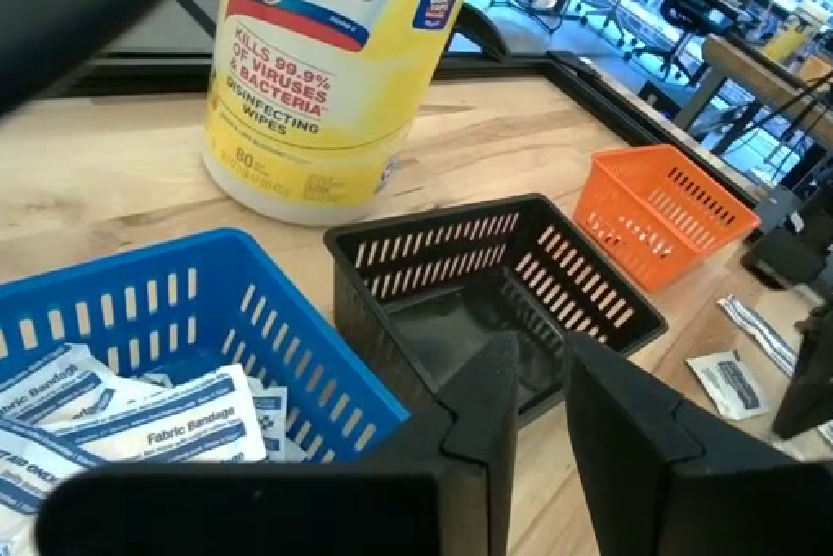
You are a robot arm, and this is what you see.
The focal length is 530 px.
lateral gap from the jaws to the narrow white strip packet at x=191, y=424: left: 4.2 inches
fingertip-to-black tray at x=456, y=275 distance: 8.3 inches
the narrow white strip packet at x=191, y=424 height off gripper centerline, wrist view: down: 1.9 inches
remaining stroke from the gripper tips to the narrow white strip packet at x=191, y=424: 1.7 inches
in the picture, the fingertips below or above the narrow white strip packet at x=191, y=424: above
